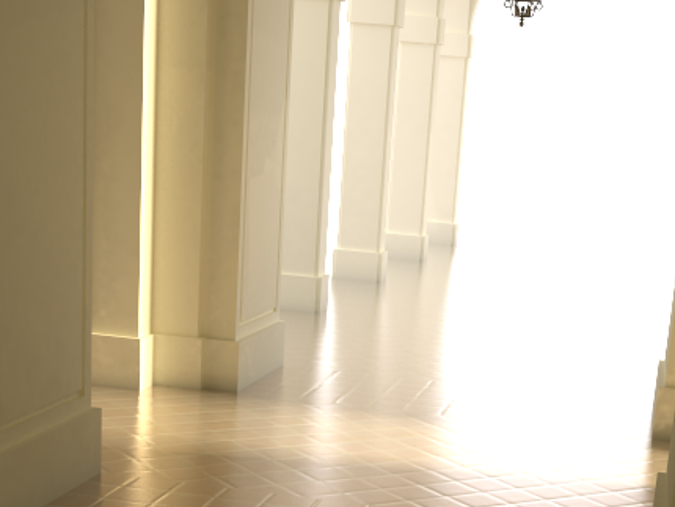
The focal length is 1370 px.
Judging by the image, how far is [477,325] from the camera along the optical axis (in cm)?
1686

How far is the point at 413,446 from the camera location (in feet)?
33.3

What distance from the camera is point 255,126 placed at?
39.2 ft

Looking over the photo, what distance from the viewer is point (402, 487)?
8.95 m

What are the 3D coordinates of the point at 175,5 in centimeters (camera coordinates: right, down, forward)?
(-126, -189, 1157)

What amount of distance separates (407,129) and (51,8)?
1660 cm

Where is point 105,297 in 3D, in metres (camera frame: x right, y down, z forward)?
(-1.89, 0.38, 11.58)

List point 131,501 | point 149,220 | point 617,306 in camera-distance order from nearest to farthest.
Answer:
point 131,501 < point 149,220 < point 617,306

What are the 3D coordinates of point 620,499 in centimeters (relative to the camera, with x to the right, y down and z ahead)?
(189, 161, 897)

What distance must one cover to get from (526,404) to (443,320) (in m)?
5.00

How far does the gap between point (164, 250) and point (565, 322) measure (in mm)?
7453

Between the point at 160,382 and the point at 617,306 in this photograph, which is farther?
the point at 617,306

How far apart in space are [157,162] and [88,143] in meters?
3.15

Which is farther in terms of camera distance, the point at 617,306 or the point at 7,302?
the point at 617,306

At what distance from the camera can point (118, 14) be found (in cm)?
1137

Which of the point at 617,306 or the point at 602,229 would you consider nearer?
the point at 617,306

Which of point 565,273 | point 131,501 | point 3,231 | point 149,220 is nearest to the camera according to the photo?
point 3,231

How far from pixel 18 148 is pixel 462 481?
360 cm

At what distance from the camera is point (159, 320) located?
11.8 metres

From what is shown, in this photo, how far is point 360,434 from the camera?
10458 millimetres

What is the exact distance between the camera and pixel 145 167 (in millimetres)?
11498

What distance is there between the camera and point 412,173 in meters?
24.4

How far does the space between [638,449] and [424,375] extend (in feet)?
9.96
